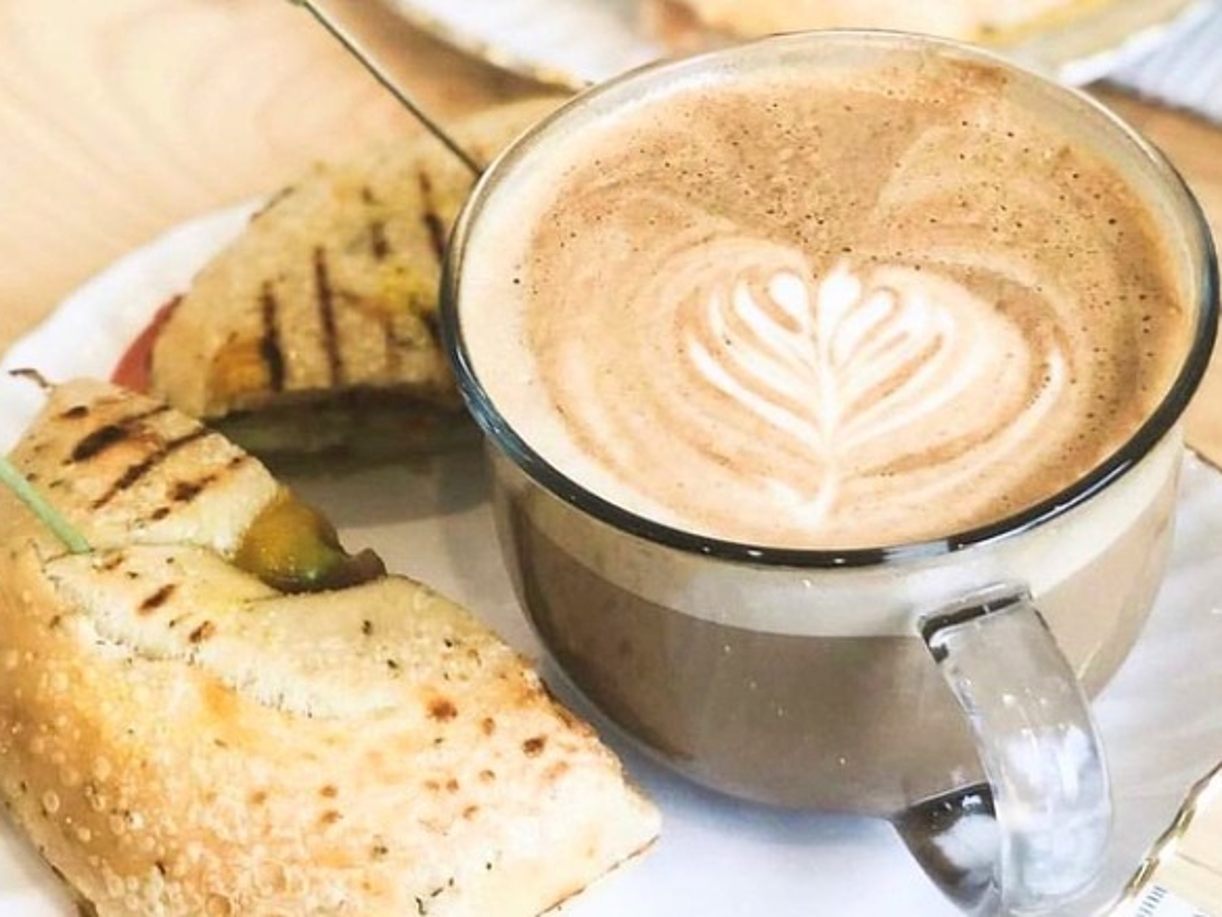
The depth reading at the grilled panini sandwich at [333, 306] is 42.8 centimetres.
